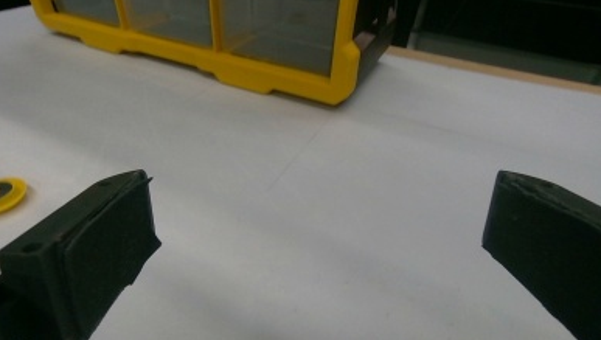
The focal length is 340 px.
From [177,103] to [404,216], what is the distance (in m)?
0.209

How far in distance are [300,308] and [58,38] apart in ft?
1.445

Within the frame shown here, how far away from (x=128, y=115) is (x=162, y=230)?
0.134 m

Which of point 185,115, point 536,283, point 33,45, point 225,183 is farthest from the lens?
point 33,45

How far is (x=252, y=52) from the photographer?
30.2 cm

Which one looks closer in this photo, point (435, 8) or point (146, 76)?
point (146, 76)

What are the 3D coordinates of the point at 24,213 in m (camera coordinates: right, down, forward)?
(-0.153, 0.024, 0.180)

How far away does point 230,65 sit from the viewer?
1.009ft

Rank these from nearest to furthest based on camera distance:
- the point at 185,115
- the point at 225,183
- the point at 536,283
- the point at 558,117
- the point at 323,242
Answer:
the point at 536,283 < the point at 323,242 < the point at 225,183 < the point at 185,115 < the point at 558,117

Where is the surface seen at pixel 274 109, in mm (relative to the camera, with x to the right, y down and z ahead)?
(-23, -52, 290)

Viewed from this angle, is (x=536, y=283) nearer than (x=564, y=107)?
Yes

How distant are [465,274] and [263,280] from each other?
100 mm

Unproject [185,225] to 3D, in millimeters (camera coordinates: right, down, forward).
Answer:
(-63, 31, 183)

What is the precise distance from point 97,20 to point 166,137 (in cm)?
22.5

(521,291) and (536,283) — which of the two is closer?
(536,283)

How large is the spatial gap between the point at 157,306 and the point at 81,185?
10.4 cm

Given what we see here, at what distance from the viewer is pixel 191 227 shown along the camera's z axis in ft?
0.599

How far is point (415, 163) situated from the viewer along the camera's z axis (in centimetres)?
24.0

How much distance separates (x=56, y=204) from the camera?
0.615 feet

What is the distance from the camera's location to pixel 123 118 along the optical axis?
10.43 inches

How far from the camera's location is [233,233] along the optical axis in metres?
0.181

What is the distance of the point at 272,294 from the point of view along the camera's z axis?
15.4 centimetres

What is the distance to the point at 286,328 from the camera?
0.142 meters
